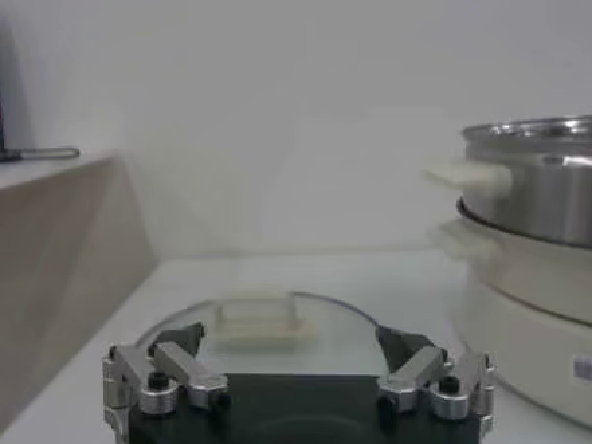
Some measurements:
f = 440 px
From the camera's viewpoint, the closer of the surface at 466,167 and the surface at 108,132 is the surface at 466,167.
The extra depth of the surface at 77,299 over the surface at 198,0 is 12.3 centimetres.
By my estimate, the surface at 97,294 is 82.7 centimetres from the camera.
The camera is separated from the surface at 91,278 by 82.3 centimetres.
The distance from the camera to the surface at 261,101 is 74.3 centimetres.
The estimated distance from the surface at 77,299 to the surface at 261,101 is 52.0 centimetres.
